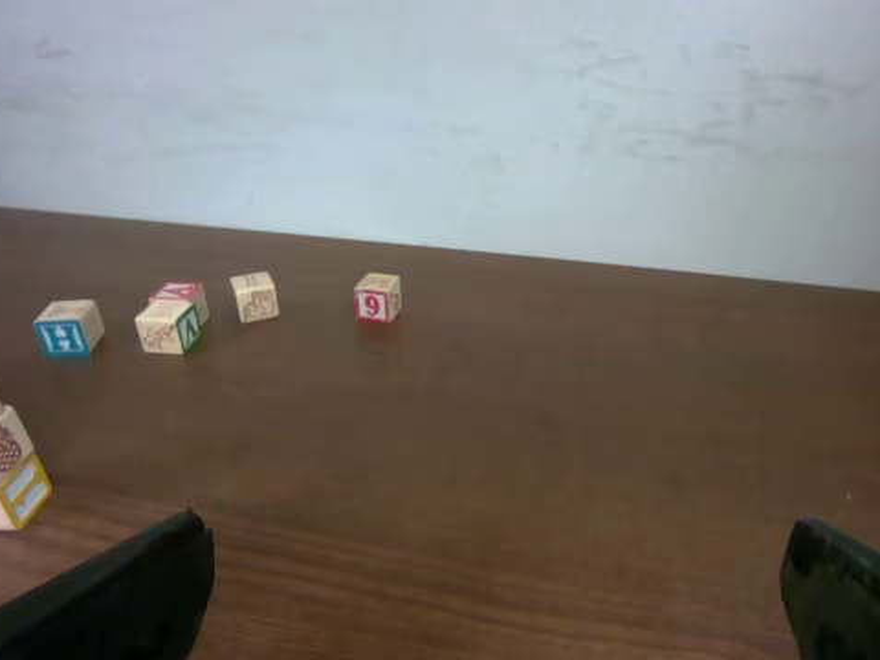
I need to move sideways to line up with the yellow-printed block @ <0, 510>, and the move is 25 cm left.
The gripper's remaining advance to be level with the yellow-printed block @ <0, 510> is 15 cm.
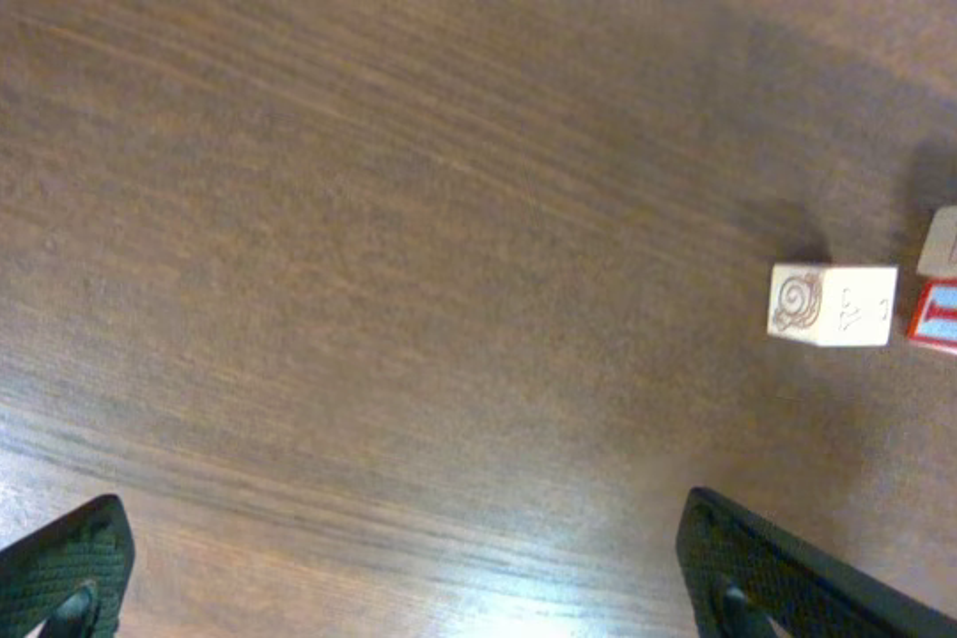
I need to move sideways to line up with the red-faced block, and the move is 23 cm right.
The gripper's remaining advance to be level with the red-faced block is 15 cm.
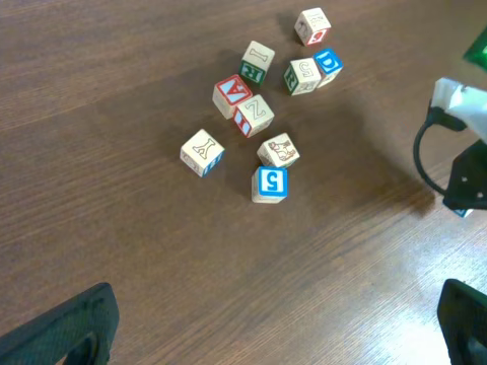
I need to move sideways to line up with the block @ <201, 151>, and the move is 8 cm left.
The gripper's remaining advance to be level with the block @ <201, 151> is 23 cm.
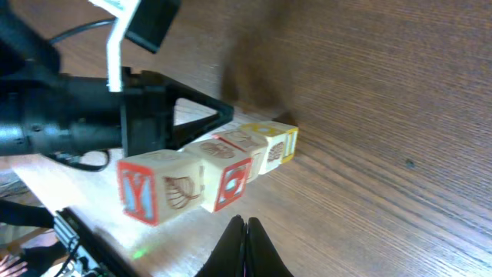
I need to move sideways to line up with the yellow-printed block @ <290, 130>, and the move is 4 cm right.
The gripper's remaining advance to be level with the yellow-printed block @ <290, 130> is 13 cm.
